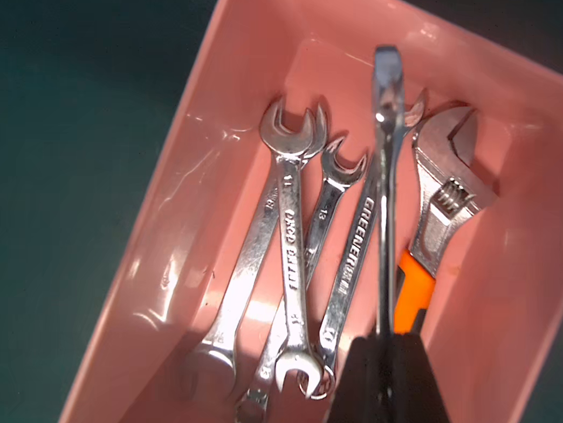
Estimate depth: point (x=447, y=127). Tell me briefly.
About 191 millimetres.
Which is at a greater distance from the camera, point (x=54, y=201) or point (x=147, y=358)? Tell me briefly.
Point (x=54, y=201).
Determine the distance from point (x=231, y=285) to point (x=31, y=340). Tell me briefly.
Best guess: 123 millimetres.
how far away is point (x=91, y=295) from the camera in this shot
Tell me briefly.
Roughly 254 millimetres from the viewpoint.
